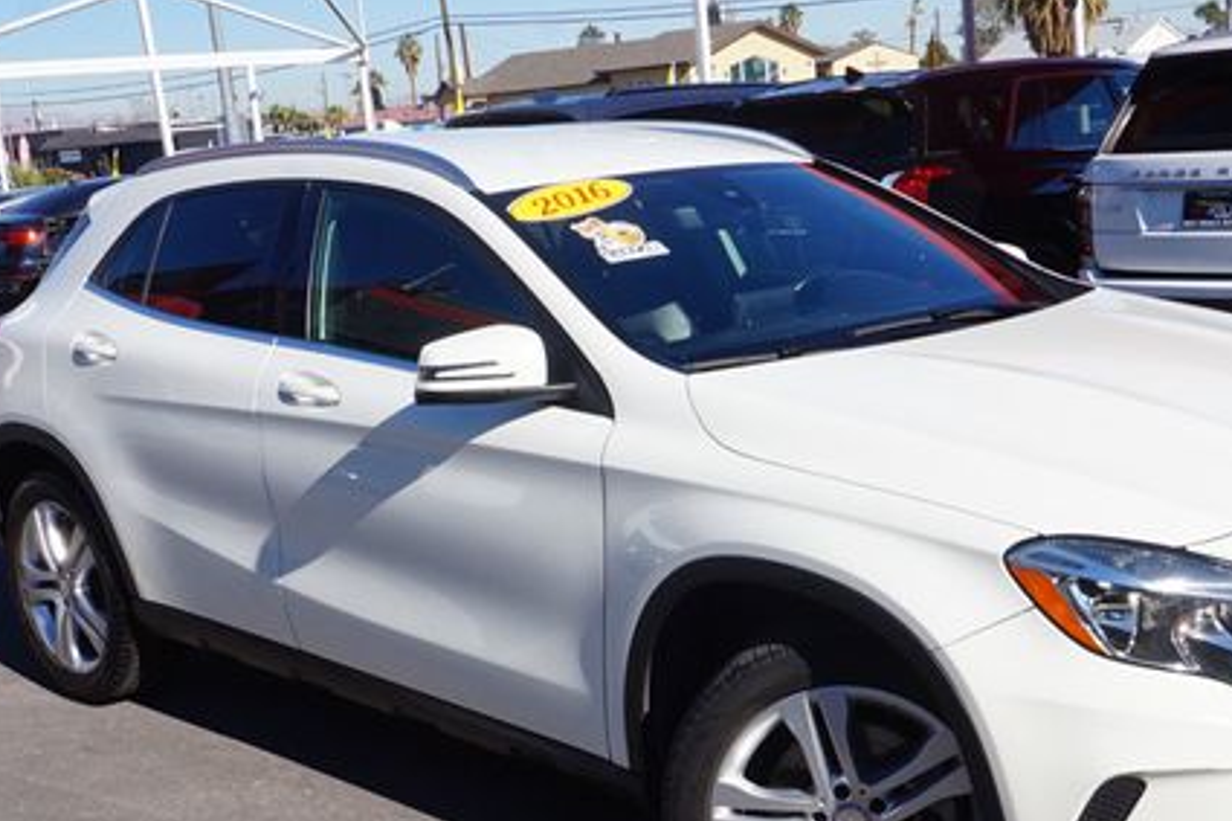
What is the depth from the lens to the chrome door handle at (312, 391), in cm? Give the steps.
Opposite edges: (276, 387), (340, 392)
Physical size across the line of sight ≈ 14.0 cm
Apparent size = √((340 − 276)² + (392 − 387)²) = 64 px
Focal length ≈ 1700 px
Depth = focal length × physical size ÷ apparent size = 1700 × 14.0 ÷ 64 = 371.9 cm
